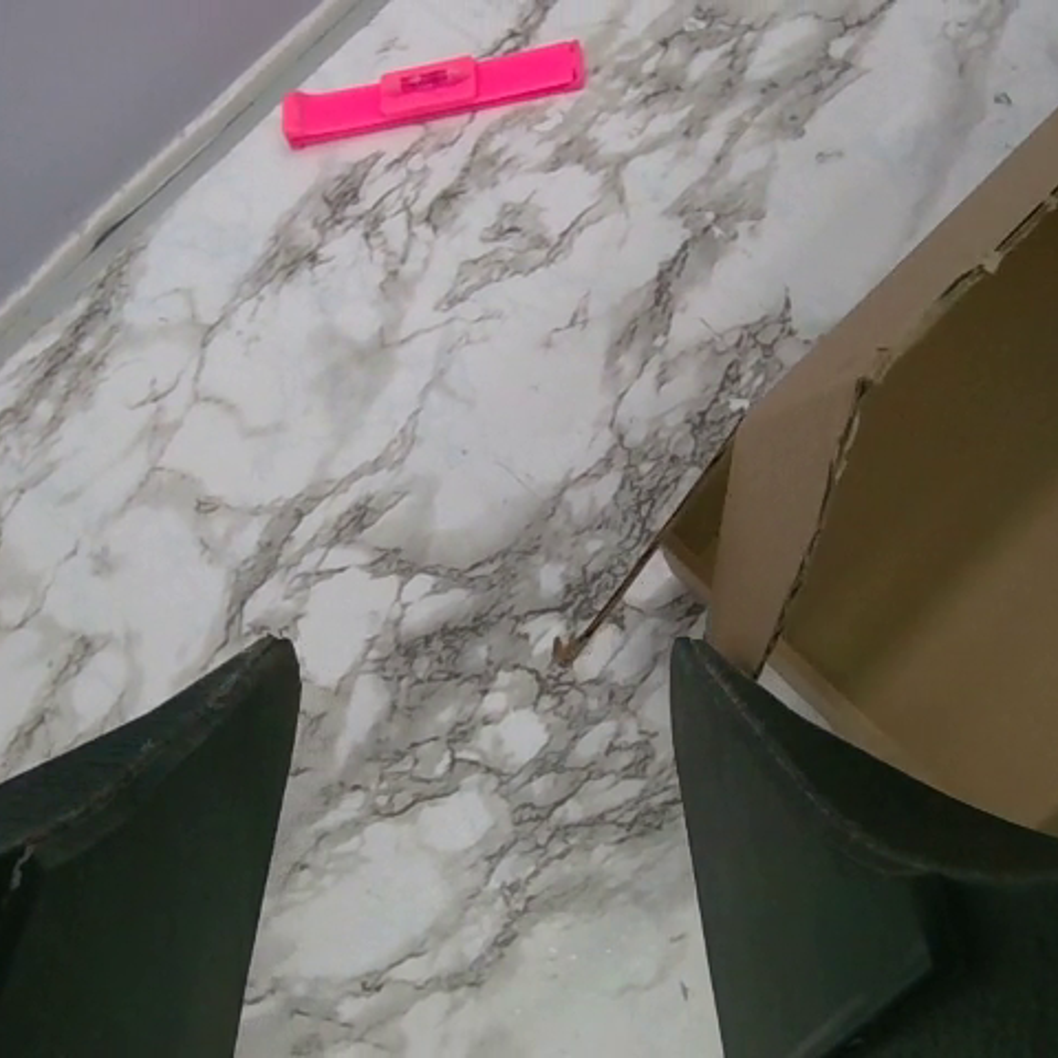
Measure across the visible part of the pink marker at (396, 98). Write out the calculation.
True size ~ 16.0 cm
Endpoints: (280, 123), (582, 60)
Size in pixels = sqrt((582 - 280)**2 + (123 - 60)**2) = 309 px
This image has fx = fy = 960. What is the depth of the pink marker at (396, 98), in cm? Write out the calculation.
Distance = focal length * true size / size in pixels = 960 * 16.0 / 309 = 49.7 cm
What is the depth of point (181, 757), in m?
0.10
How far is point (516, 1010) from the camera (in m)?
0.38
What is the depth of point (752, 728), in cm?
10.4
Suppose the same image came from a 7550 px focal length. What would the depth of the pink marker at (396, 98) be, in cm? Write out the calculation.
Distance = focal length * true size / size in pixels = 7550 * 16.0 / 309 = 390.9 cm
